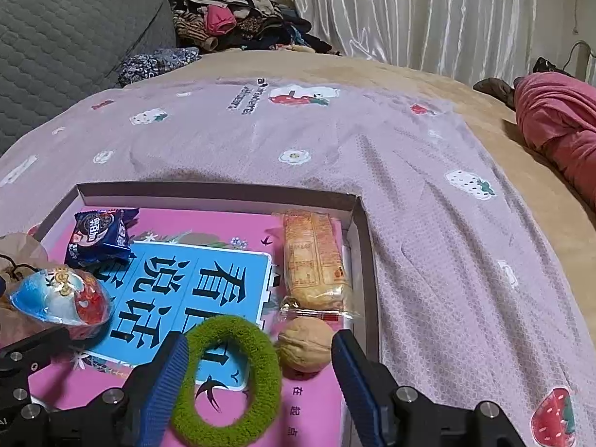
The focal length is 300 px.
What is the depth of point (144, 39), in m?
0.969
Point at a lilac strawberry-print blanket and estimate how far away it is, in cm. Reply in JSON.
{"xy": [435, 235], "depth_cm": 24.8}
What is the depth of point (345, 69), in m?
0.854
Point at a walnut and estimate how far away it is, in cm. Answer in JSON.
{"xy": [304, 343], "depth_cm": 15.9}
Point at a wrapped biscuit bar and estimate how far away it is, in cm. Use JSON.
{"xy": [314, 267], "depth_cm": 19.8}
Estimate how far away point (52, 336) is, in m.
0.139
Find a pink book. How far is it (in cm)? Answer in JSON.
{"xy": [197, 223], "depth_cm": 27.2}
